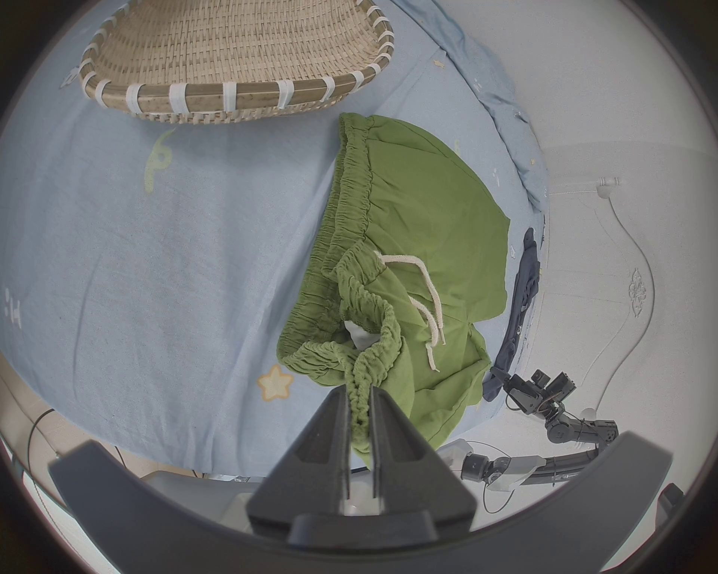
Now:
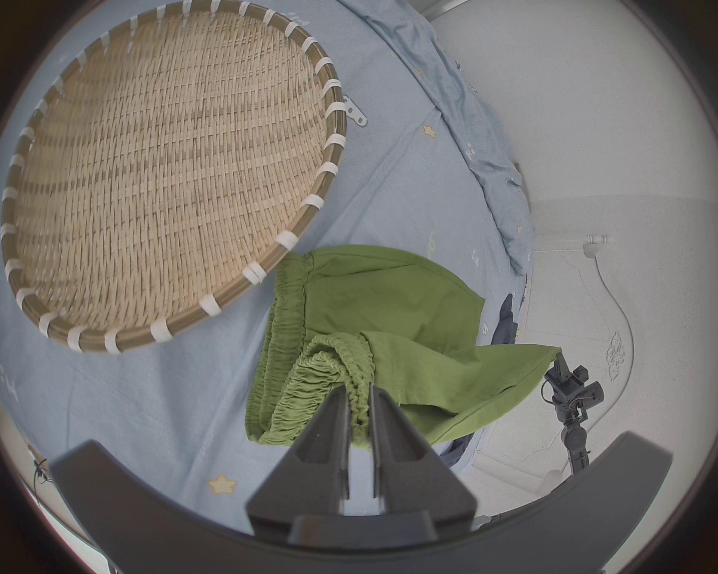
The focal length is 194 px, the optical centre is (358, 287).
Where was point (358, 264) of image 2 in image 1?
[406, 135]
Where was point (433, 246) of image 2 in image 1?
[459, 152]
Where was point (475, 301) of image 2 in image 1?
[501, 217]
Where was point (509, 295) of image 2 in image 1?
[530, 228]
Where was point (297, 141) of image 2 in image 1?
[346, 46]
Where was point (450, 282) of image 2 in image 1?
[479, 185]
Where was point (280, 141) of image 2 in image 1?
[332, 47]
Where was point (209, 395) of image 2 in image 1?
[274, 243]
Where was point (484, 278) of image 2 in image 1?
[506, 200]
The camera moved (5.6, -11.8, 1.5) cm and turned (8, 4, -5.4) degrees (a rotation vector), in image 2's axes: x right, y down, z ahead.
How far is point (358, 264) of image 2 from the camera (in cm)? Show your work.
Match in image 1: (406, 135)
Lens distortion: too large to triangulate
Depth ≈ 19.5 cm
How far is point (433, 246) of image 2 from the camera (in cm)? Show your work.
Match in image 1: (459, 152)
Lens distortion: too large to triangulate
Depth ≈ 31.6 cm
